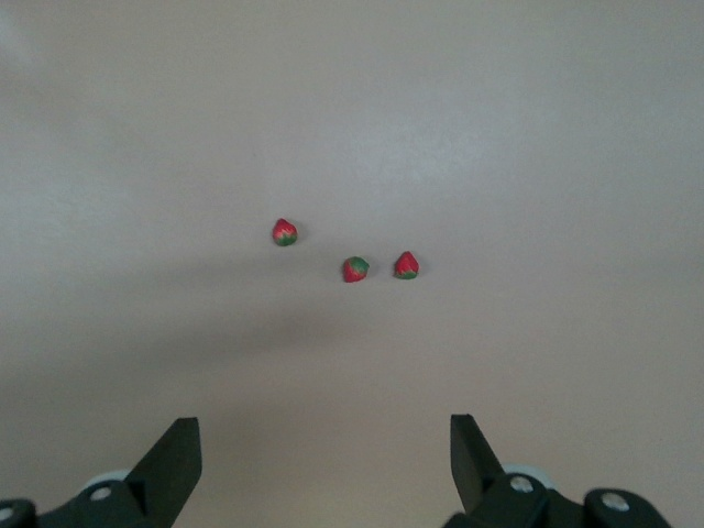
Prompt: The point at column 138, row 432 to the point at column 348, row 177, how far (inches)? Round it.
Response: 19

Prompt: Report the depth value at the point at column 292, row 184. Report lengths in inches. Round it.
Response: 22

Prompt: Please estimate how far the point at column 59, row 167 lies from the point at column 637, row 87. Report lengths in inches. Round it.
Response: 30

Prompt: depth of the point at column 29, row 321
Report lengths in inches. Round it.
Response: 23

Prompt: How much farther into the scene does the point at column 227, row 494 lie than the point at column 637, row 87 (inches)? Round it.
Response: 4

